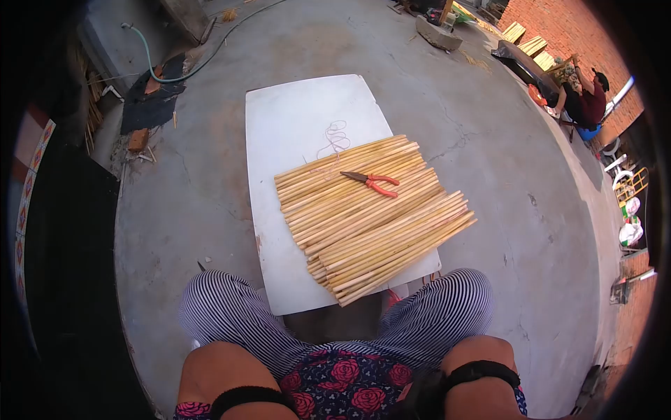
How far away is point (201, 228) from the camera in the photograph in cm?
67.8

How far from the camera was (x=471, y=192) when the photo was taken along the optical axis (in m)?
0.77

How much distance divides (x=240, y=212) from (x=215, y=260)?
194 millimetres

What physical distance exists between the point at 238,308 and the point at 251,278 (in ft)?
1.17

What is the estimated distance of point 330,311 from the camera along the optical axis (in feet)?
2.11

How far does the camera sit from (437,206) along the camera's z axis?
497 millimetres

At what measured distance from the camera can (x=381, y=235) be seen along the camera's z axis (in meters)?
0.47

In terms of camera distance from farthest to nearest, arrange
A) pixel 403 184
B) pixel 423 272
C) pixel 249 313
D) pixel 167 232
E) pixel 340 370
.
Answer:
pixel 167 232
pixel 403 184
pixel 423 272
pixel 249 313
pixel 340 370

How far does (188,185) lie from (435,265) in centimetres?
90.6

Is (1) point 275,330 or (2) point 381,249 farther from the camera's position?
(2) point 381,249

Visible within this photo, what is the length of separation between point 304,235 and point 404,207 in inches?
10.19

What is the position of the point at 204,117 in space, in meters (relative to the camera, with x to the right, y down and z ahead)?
(-0.615, -0.472, 0.794)

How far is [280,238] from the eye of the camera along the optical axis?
1.640 feet

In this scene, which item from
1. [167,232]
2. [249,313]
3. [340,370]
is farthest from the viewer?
[167,232]

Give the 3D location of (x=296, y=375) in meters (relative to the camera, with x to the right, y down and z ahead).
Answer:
(-0.060, 0.240, 0.263)

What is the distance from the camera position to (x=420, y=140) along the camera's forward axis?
2.769 ft

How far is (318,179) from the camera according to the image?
539 millimetres

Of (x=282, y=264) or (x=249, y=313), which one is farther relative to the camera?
(x=282, y=264)

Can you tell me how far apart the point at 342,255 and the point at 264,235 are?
7.72 inches

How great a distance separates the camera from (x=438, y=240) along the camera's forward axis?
0.47 m

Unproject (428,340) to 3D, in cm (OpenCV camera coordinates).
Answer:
(15.5, 20.3, 29.2)

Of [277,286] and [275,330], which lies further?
[277,286]

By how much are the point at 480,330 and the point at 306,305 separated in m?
0.36
